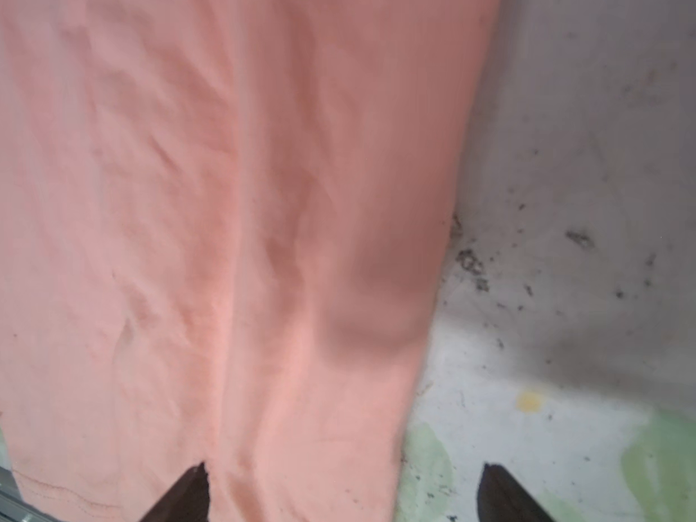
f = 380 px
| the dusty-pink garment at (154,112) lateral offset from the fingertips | 5.8 cm left |
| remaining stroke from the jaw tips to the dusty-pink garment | 6.6 cm |
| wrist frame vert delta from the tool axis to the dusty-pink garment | 7.5 cm up |
